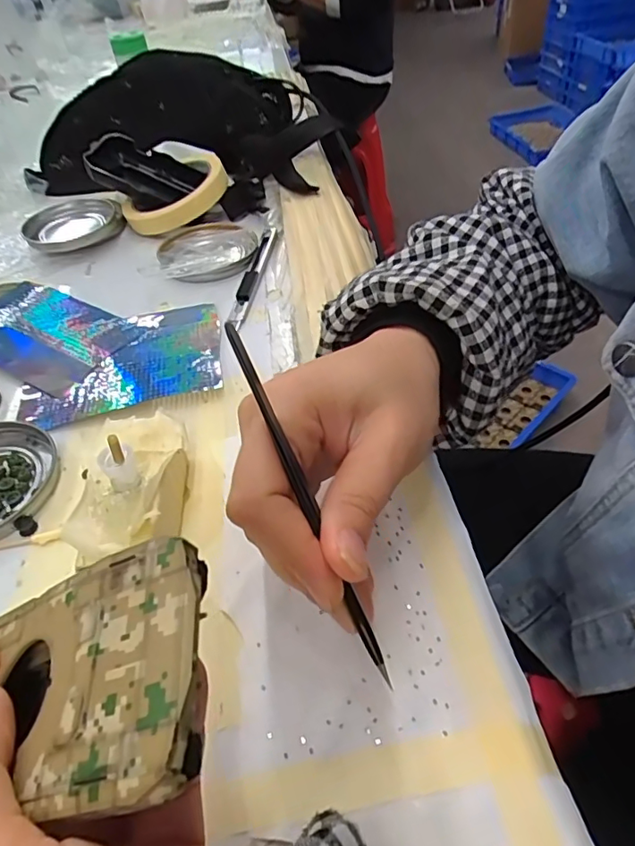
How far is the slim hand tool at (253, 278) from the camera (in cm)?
40.6
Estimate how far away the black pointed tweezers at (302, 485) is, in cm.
17.5
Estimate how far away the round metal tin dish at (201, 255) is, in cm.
42.7
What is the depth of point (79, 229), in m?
0.465
